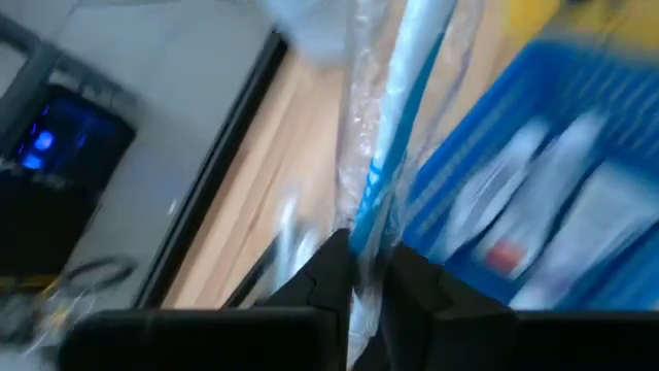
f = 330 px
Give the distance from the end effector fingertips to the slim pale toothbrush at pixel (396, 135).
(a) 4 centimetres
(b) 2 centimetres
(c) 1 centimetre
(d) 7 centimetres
a
